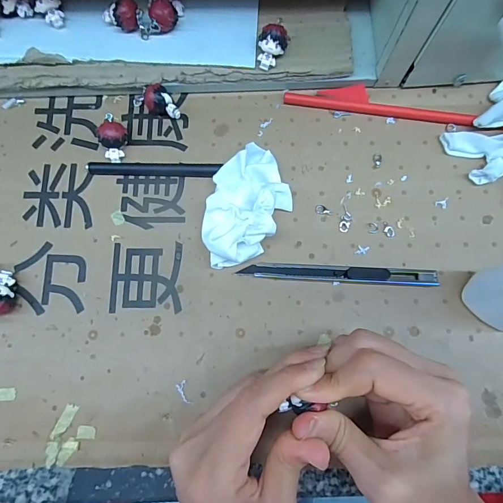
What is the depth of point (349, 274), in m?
0.246
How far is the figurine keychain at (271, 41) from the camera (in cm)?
26.5
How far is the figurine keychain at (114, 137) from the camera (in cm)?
26.8
